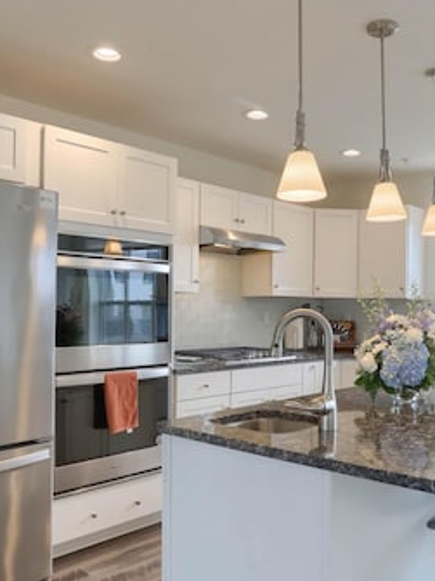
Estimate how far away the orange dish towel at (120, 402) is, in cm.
324.6
